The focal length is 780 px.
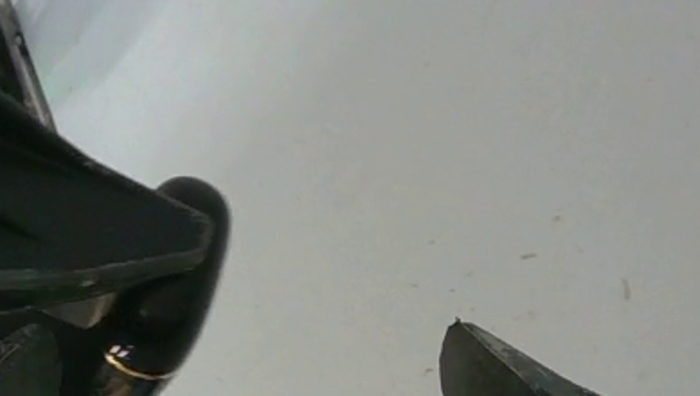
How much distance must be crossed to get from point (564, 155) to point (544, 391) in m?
0.21

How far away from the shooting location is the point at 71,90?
48.7 cm

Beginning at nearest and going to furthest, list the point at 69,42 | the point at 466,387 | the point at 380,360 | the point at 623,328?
the point at 466,387 < the point at 623,328 < the point at 380,360 < the point at 69,42

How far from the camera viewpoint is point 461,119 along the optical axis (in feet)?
1.08

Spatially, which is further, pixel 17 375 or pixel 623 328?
pixel 623 328

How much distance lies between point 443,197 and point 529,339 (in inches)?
2.67

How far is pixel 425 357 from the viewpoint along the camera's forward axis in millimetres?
326

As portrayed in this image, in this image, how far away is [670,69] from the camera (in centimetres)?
28.8

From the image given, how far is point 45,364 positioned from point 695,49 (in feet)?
0.80

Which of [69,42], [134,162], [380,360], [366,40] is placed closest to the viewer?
[380,360]

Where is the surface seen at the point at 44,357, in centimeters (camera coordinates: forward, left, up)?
(13.0, 5.4, -2.8)

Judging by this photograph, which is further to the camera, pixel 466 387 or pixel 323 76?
pixel 323 76

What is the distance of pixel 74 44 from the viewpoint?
49.0 centimetres

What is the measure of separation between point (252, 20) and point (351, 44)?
0.07 m

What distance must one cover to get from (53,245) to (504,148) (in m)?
0.22

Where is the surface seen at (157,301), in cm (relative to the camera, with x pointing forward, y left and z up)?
(15.5, 4.0, -2.1)

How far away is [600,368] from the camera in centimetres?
28.8

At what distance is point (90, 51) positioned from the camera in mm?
479

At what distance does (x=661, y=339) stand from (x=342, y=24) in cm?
19.3

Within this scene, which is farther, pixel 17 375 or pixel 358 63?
pixel 358 63

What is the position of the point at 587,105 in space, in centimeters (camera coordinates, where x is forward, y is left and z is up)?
(30.2, -8.6, 3.4)

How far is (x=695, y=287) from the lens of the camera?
27.5cm

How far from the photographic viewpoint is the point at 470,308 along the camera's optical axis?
1.043ft
